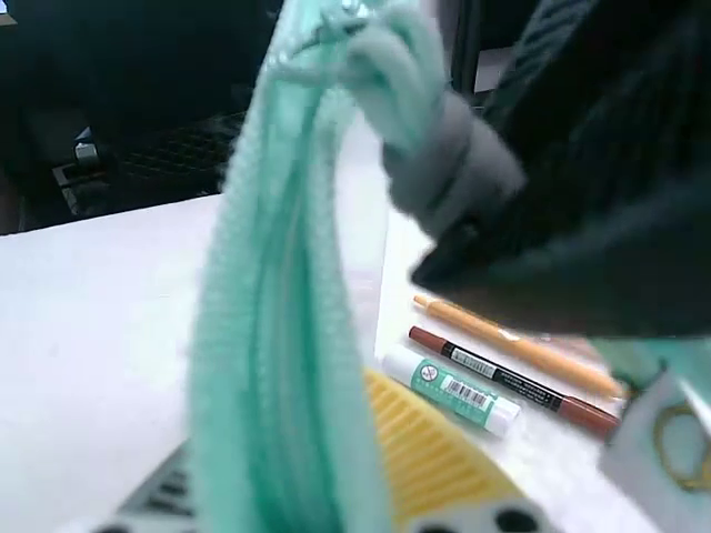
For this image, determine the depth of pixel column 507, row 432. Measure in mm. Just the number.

274

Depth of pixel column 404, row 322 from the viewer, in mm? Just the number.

342

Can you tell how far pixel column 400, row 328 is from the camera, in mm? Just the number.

337

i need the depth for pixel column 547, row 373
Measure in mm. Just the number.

307

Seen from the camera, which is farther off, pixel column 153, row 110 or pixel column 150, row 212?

pixel column 153, row 110

